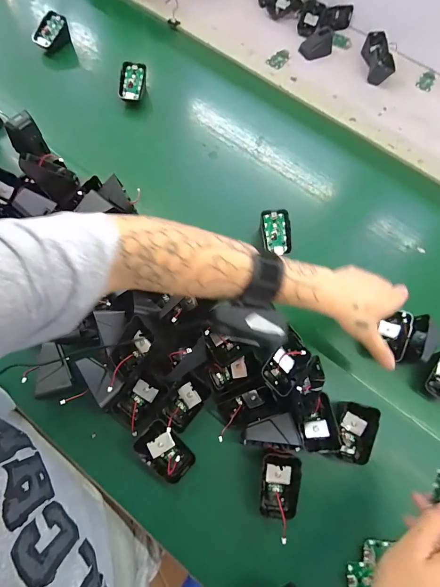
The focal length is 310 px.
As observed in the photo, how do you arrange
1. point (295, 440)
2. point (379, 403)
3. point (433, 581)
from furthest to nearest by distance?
point (379, 403), point (295, 440), point (433, 581)

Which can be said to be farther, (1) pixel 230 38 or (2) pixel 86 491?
(1) pixel 230 38

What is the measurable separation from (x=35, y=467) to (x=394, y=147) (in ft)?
2.329

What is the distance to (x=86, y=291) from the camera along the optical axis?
239 mm

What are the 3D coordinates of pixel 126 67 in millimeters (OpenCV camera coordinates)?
(-170, -408, 560)

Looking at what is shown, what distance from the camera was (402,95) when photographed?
2.156ft

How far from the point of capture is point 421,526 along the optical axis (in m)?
0.283

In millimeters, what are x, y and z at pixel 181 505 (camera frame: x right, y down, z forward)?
(-45, 251, 367)

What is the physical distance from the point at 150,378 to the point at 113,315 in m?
0.092

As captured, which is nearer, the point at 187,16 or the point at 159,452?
the point at 159,452

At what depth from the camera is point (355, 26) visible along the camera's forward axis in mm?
720

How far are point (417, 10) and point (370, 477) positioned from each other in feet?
3.005

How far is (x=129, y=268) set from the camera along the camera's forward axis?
0.261m

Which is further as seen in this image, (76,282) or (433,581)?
(433,581)

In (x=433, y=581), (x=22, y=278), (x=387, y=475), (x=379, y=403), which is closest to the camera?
(x=22, y=278)

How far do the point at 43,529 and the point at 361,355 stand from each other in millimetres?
407

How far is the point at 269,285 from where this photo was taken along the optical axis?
0.953ft

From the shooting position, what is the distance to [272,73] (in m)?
0.644

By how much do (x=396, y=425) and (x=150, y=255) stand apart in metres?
0.395

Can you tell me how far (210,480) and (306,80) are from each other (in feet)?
2.448

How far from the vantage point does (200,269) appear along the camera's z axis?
0.894ft

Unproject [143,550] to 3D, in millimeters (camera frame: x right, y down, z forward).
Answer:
(-101, 343, 414)

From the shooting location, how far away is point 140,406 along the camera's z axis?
0.386m
